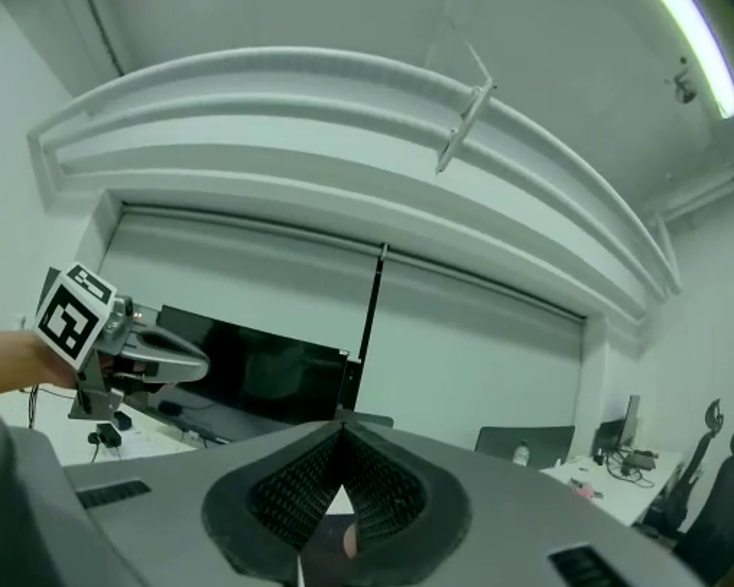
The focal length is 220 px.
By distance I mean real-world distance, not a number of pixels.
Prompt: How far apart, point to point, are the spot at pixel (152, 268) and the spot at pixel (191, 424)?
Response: Approximately 101.8 cm.

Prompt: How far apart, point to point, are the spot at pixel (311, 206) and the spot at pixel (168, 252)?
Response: Approximately 90.1 cm.

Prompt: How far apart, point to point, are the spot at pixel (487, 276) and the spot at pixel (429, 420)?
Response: Approximately 88.8 cm.

